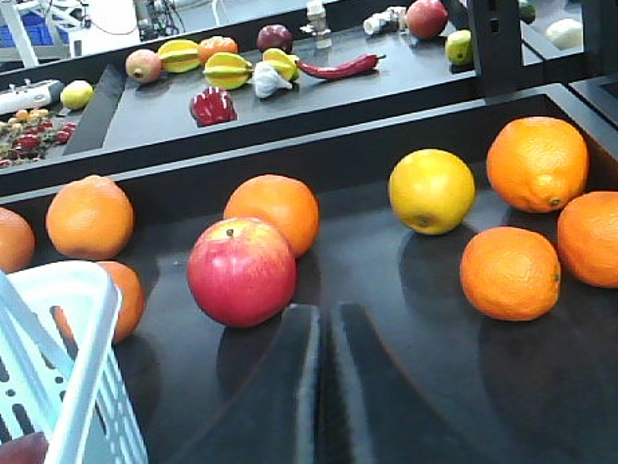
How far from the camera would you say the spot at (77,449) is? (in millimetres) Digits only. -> 311
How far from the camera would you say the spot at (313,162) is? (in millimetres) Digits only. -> 802
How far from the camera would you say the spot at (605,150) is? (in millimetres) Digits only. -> 601
